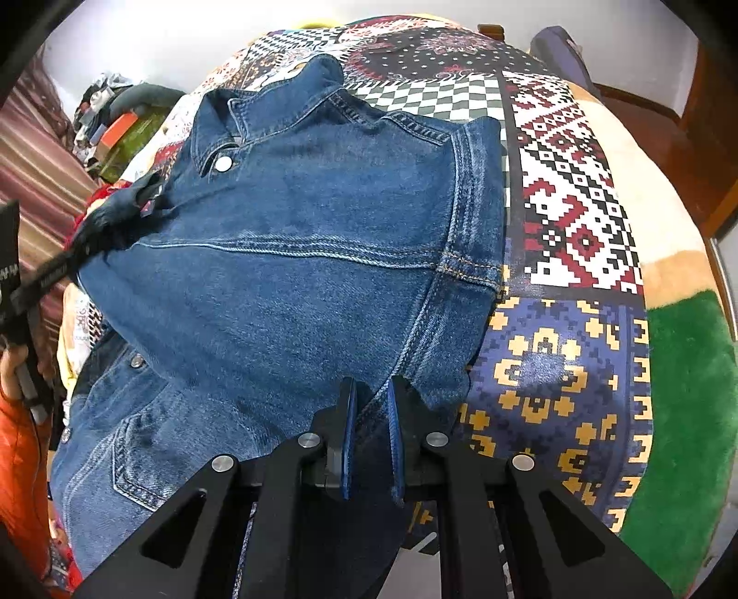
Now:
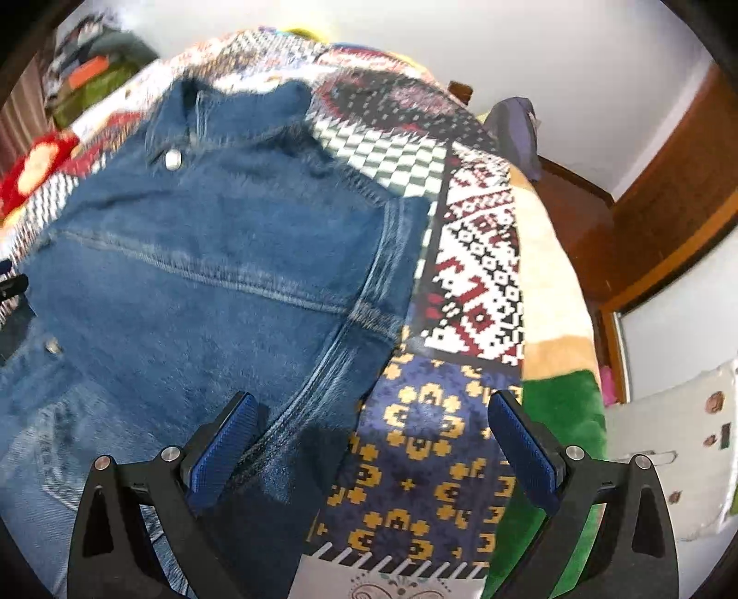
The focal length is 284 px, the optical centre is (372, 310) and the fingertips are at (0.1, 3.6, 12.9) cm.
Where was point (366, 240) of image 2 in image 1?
[441, 180]
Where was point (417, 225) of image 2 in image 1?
[491, 150]
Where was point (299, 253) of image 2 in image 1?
[373, 211]
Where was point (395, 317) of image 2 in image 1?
[490, 261]
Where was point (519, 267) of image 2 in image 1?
[612, 180]
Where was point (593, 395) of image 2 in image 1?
[720, 320]
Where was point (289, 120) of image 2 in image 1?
[326, 92]
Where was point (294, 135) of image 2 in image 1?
[335, 103]
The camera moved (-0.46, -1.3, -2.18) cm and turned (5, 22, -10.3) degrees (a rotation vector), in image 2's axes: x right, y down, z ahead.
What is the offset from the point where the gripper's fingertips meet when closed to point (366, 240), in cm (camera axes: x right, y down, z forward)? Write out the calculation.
In image 1: (441, 180)
Lens distortion: too large to triangulate
Depth ≈ 17.1 cm
Right of the camera = (x - centre x) × depth / focal length = (366 - 372) × 17.1 / 284 = -0.4 cm
Down from the camera = (y - centre y) × depth / focal length = (240 - 310) × 17.1 / 284 = -4.2 cm
Offset = (right, down, depth) - fingertips = (-0.4, -4.2, 17.1) - (0.1, 3.6, 12.9) = (-0.5, -7.8, 4.2) cm
Between the fingers? no
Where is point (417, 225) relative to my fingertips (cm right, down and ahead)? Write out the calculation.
In image 1: (491, 150)
Lens distortion: too large to triangulate
Depth ≈ 17.4 cm
Right of the camera ≈ 2.9 cm
Down from the camera ≈ -5.5 cm
Offset = (right, down, depth) - fingertips = (2.9, -5.5, 17.4) - (0.1, 3.6, 12.9) = (2.8, -9.1, 4.5) cm
Between the fingers? no
